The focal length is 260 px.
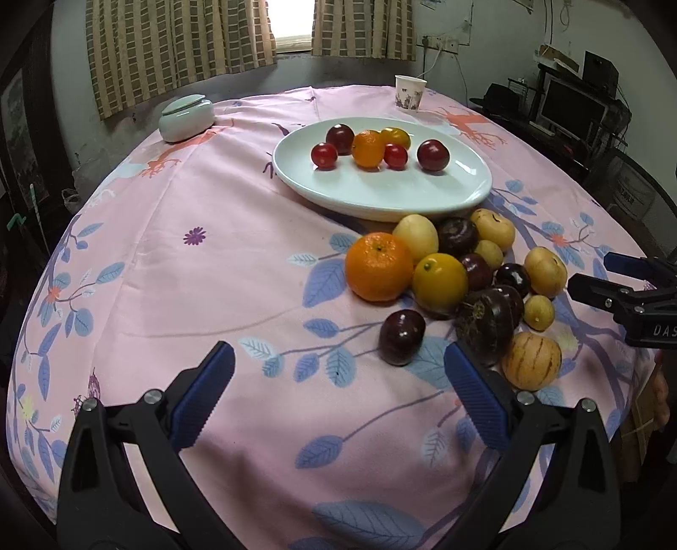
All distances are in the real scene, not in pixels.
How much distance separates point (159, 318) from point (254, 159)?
0.249 meters

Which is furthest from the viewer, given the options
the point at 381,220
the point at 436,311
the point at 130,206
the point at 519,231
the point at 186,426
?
the point at 130,206

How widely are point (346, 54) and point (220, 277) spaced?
3.661ft

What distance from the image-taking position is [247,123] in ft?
1.454

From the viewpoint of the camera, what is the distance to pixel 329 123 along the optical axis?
1.127 ft

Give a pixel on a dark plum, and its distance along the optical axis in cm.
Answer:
(401,336), 13.6 cm

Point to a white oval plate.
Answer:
(381,203)

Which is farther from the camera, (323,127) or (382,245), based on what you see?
(323,127)

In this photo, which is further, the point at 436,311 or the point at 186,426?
the point at 436,311

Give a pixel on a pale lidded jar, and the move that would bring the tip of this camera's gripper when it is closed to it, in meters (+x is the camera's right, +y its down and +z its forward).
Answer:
[186, 119], offset (-0.323, -0.355, 0.288)

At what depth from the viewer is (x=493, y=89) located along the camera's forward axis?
923 millimetres

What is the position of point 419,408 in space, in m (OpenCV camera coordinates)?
(0.046, 0.079, 0.126)

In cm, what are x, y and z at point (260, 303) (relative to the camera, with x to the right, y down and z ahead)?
(-5.5, 2.5, 17.8)

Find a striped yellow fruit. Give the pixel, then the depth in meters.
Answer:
[531,360], 0.109 meters

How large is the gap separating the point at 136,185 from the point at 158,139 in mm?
262

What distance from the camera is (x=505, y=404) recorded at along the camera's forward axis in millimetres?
61

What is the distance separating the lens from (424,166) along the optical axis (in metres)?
0.287

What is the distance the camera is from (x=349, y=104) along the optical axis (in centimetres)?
52.7

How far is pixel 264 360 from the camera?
0.150 m

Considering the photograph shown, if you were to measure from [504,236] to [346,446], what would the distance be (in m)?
0.200

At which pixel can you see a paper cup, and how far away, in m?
(409, 93), 0.460 m

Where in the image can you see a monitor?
(571, 110)

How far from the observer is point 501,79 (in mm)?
1000
